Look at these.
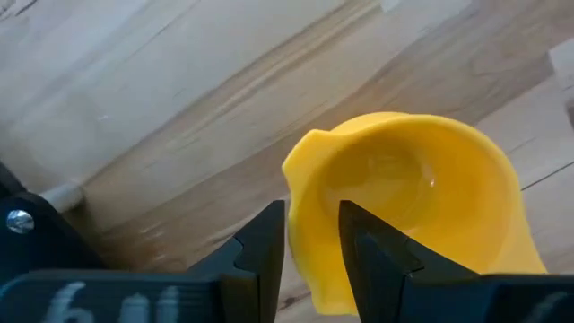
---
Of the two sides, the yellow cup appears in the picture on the right.
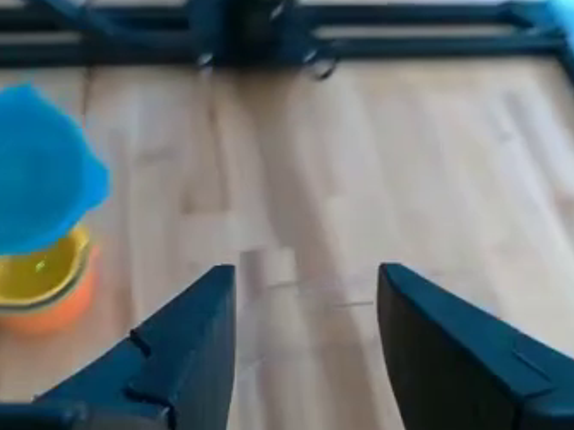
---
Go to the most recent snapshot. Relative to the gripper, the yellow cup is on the left.
